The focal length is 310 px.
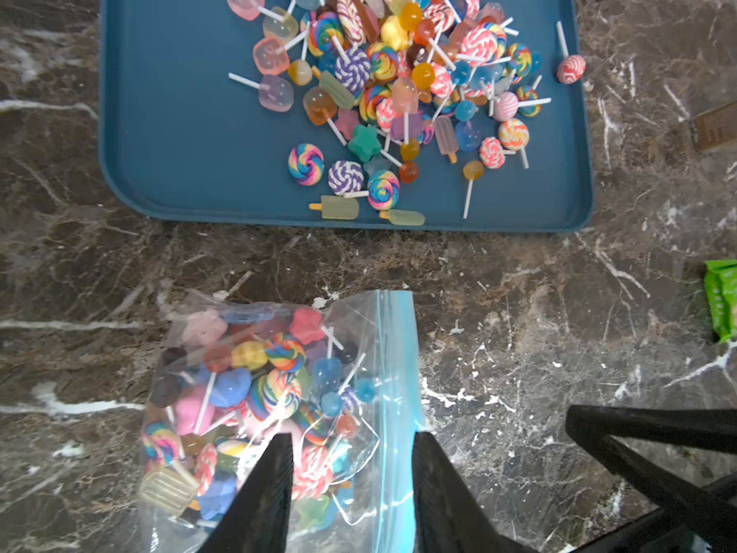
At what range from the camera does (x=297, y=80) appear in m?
0.202

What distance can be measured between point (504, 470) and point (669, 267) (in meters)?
0.277

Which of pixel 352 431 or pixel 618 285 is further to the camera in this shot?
pixel 618 285

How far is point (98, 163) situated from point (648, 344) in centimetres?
47.7

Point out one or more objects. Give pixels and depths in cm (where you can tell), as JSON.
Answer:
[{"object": "blue tray", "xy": [176, 143], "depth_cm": 18.2}, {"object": "green packet", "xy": [727, 298]}, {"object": "ziploc bag", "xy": [276, 398], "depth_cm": 17.7}, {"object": "marble tabletop", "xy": [32, 287], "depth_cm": 15.7}]

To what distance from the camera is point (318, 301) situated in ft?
0.693

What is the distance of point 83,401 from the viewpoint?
16.1 centimetres

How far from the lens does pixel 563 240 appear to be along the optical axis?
0.296 metres

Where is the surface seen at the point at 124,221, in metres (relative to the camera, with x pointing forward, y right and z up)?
(0.174, -0.144, 0.030)

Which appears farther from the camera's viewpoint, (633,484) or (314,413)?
(314,413)

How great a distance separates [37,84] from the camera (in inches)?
6.48

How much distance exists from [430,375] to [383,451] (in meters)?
0.073

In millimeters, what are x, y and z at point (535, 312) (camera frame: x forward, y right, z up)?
(277, 143, -29)

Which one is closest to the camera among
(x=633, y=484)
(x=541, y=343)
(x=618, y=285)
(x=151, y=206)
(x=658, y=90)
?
(x=633, y=484)

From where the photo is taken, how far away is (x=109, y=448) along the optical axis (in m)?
0.164

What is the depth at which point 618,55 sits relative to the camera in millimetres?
349

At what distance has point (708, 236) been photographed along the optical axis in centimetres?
37.5

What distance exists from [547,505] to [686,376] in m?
0.211
